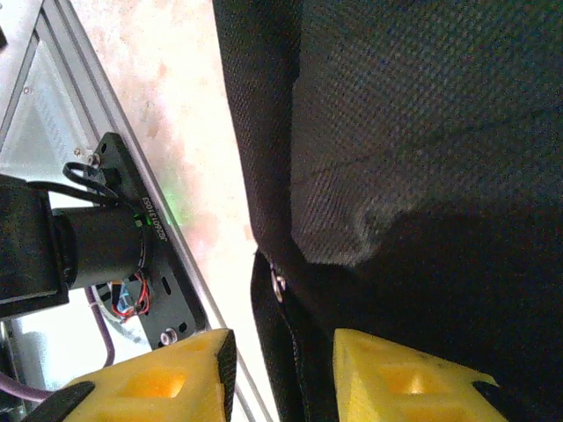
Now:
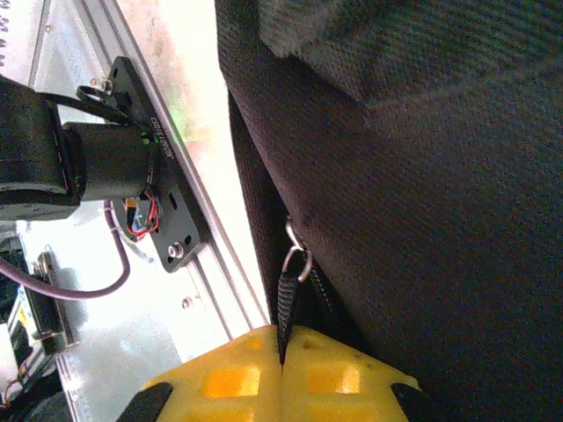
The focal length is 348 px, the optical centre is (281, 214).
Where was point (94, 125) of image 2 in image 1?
[84, 209]
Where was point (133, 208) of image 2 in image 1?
[118, 286]
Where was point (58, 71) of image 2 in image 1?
[34, 132]
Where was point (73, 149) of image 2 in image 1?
[64, 240]
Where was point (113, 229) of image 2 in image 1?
[93, 303]
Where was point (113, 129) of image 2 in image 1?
[103, 213]
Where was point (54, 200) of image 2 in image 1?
[41, 303]
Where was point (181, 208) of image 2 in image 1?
[175, 294]
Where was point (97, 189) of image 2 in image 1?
[86, 277]
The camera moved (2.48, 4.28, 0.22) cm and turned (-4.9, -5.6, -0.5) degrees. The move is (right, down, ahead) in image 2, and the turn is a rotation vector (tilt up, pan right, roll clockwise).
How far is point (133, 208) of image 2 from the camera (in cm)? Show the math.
In image 1: (118, 286)
Lens distortion: small
Without the rotation = (118, 286) rotated by (4.9, 5.6, 0.5) degrees = (159, 252)
Parallax in y = 252 - 208 = 44 px
Pixels from centre = 252 - 214 = 38 px
Depth = (focal length * move down - pixels from centre * move ahead) / parallax = (348 * 4.28 - 38 * 0.22) / 44 = (1489.44 - 8.36) / 44 = 1481.08 / 44 = 33.7 cm
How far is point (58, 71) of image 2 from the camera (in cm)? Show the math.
In image 1: (34, 132)
Lens distortion: small
Without the rotation = (34, 132) rotated by (4.9, 5.6, 0.5) degrees = (78, 104)
Parallax in y = 104 - 71 = 33 px
Pixels from centre = 104 - 214 = -110 px
Depth = (focal length * move down - pixels from centre * move ahead) / parallax = (348 * 4.28 - (-110) * 0.22) / 33 = (1489.44 - (-24.2)) / 33 = 1513.64 / 33 = 45.9 cm
